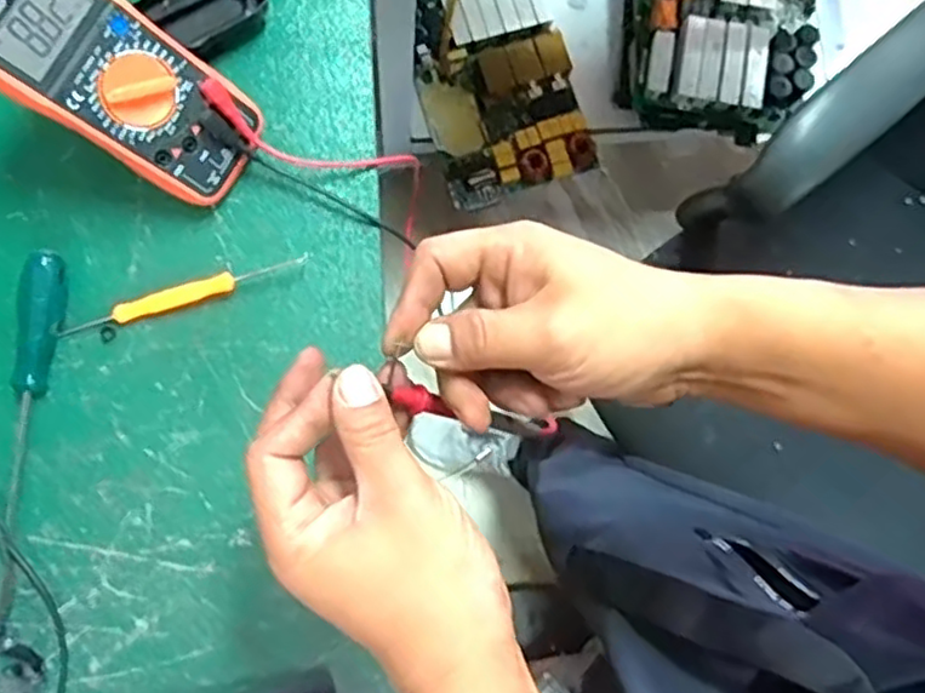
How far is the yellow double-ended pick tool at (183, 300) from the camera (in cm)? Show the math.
Edge pixels: (98, 332), (307, 254)
Actual size across the line of sight: about 14.2 cm
Size in the image = sqrt((307 - 98)^2 + (332 - 254)^2) = 223 px
Focal length: about 780 px
Distance from the camera = focal length * actual size / size in the image = 780 * 14.2 / 223 = 49.7 cm
